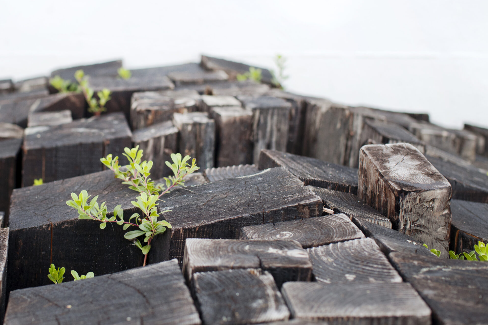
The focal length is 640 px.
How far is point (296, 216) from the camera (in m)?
0.753
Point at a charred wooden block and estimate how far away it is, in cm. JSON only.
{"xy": [232, 208], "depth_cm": 76.0}
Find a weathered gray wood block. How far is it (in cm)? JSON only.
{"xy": [247, 257], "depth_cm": 63.1}
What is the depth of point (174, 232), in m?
0.727
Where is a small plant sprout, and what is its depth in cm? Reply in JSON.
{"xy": [141, 201], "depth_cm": 74.8}
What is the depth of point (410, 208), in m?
0.755
